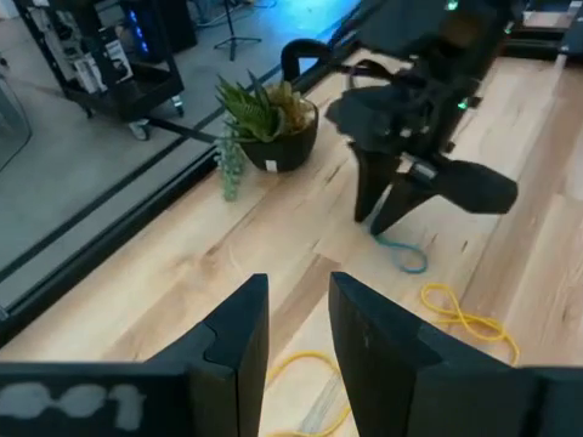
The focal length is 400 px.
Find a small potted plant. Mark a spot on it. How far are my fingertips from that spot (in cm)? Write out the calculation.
Where the fingertips would meet: at (302, 291), depth ≈ 11.0 cm
Small potted plant: at (272, 120), depth ≈ 42.1 cm
Forward = object depth - fingertip depth = 42.1 - 11.0 = 31.1 cm
Right of the fingertips ≈ -0.3 cm
Down from the fingertips ≈ -12.8 cm
Total distance = √(forward² + right² + down²) = √(31.1² + (-0.3)² + (-12.8)²) = 33.6 cm
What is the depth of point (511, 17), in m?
0.290
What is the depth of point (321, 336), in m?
0.317
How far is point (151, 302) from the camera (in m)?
0.374
